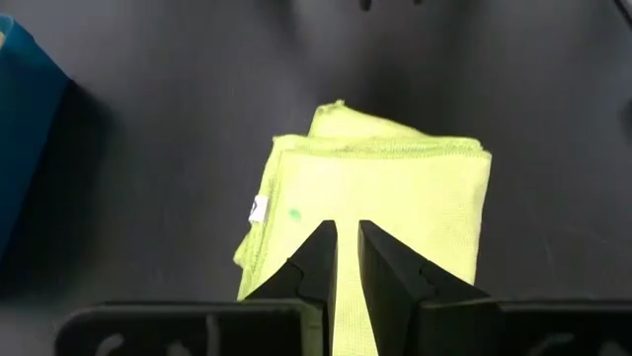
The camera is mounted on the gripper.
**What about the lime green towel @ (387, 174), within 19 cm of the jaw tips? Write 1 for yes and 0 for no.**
1

